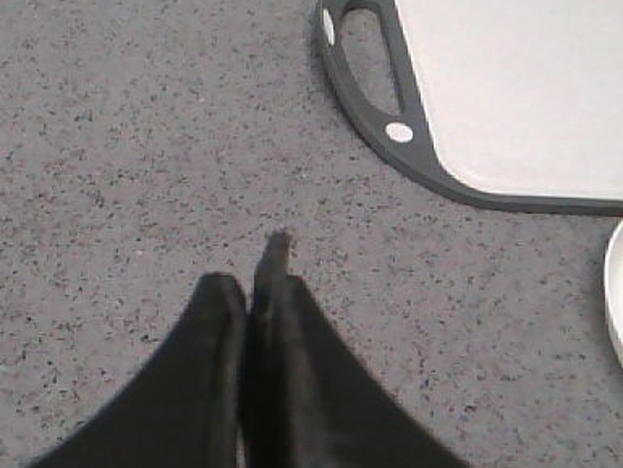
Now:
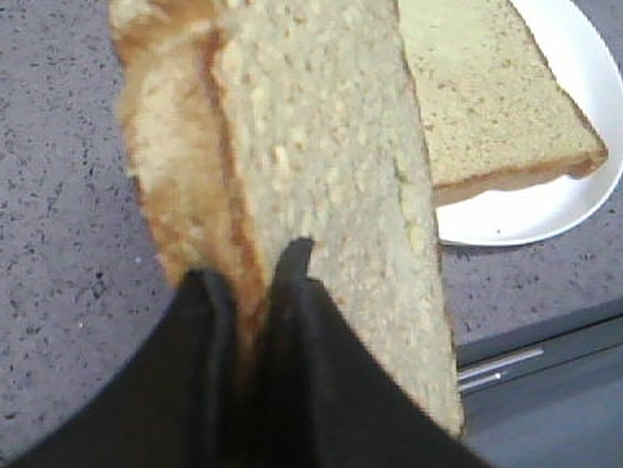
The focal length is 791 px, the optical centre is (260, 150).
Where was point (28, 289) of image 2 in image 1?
out of view
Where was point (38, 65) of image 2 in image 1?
[379, 271]
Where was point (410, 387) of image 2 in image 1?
out of view
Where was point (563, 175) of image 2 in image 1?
out of view
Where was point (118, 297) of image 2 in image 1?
out of view
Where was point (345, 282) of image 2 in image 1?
out of view
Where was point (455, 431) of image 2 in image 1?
out of view
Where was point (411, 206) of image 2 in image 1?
out of view
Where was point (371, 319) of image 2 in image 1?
out of view
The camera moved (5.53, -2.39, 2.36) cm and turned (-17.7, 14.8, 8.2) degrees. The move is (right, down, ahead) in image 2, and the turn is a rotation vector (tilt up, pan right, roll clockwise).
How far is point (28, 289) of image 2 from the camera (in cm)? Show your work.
Same point in image 1: out of view, so can't triangulate
Estimated depth ~ 29.9 cm
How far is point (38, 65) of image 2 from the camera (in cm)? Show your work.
Same point in image 1: (379, 271)
Lens distortion: small
Without the rotation = (379, 271) rotated by (17.7, -14.8, -8.2) degrees = (171, 21)
Parallax in x = 171 - 38 = 133 px
Pixels from centre = 171 - 260 = -89 px
Depth = (focal length * move right - pixels from centre * move ahead) / parallax = (791 * 5.53 - (-89) * 2.36) / 133 = (4374.23 - (-210.04)) / 133 = 4584.27 / 133 = 34.5 cm
